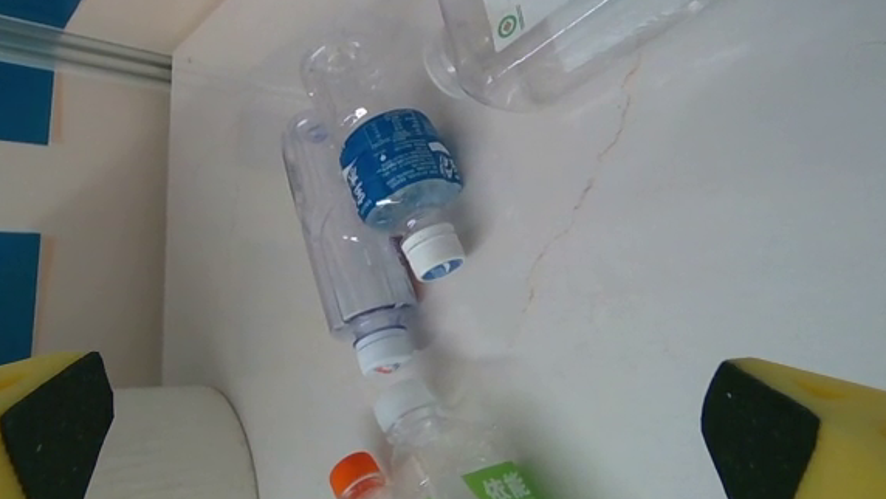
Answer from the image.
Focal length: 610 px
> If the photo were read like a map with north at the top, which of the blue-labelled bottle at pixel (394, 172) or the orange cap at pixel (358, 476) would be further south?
the orange cap
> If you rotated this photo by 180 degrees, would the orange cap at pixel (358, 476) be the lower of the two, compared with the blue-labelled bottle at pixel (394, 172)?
no
